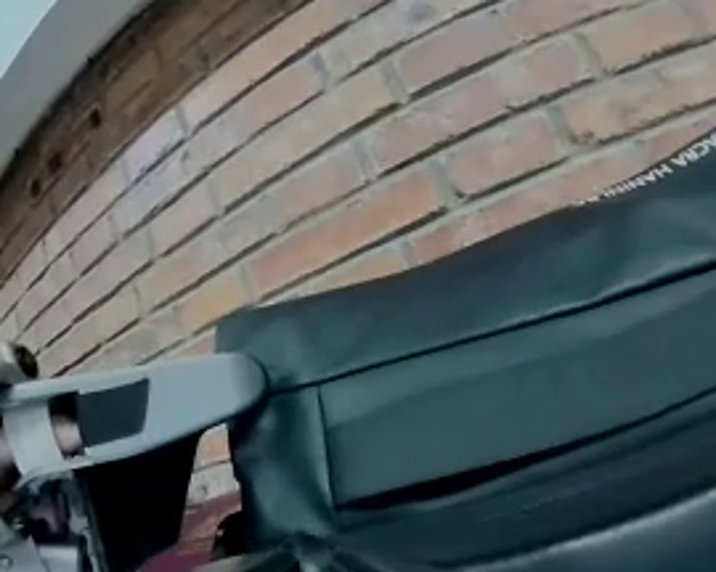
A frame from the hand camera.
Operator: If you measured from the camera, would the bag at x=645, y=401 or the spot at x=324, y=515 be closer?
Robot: It looks like the bag at x=645, y=401 is nearer.
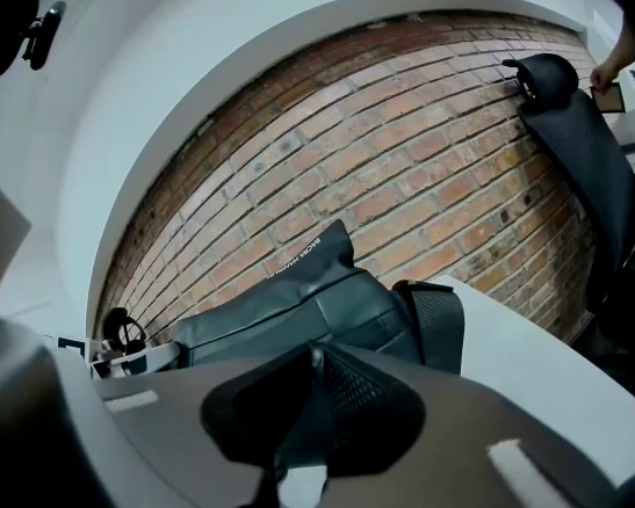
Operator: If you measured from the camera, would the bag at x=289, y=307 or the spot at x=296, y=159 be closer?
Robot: It looks like the bag at x=289, y=307 is nearer.
